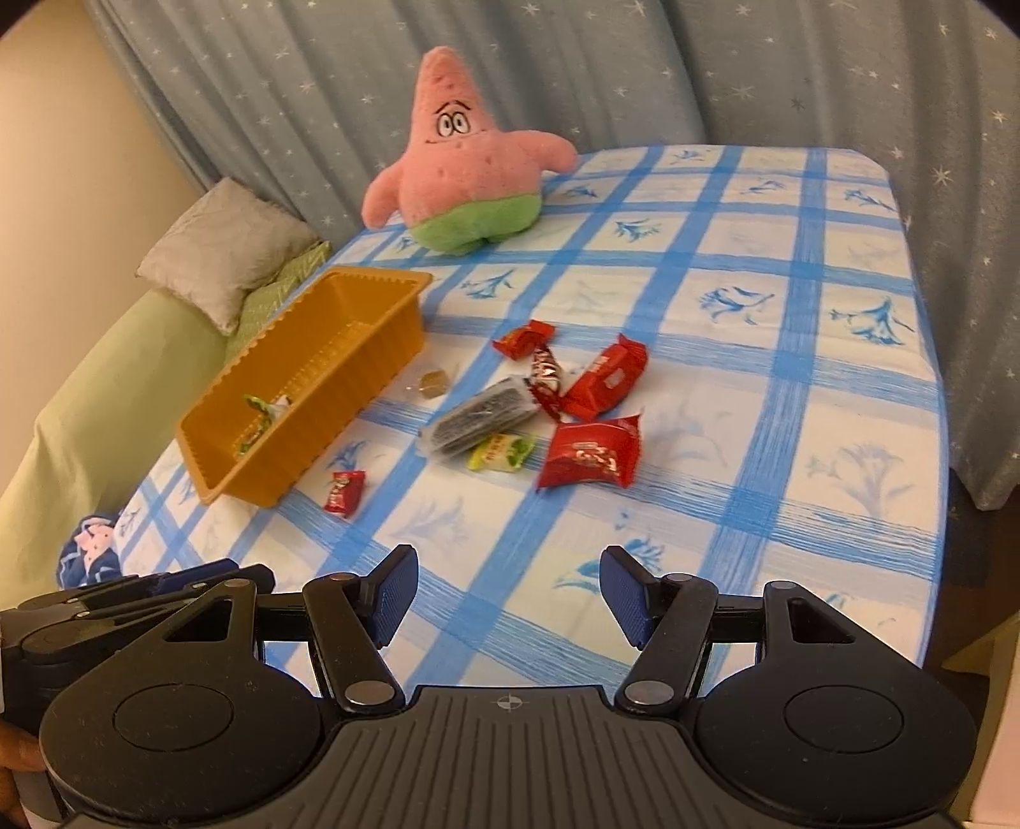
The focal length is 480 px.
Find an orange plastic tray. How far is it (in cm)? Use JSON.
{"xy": [363, 355], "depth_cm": 38.2}
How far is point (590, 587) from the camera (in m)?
0.237
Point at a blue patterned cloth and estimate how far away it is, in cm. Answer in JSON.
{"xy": [788, 398], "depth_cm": 25.6}
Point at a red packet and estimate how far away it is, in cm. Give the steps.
Pixel: (604, 450)
Edges: (548, 452), (640, 451)
Size in the image = √((640 - 548)² + (452 - 451)²) = 92 px
Physical size ≈ 5.2 cm
Distance = focal length · physical size / size in the image = 480 · 5.2 / 92 = 27.1 cm
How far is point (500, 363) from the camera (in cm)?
38.2
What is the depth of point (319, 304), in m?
0.514
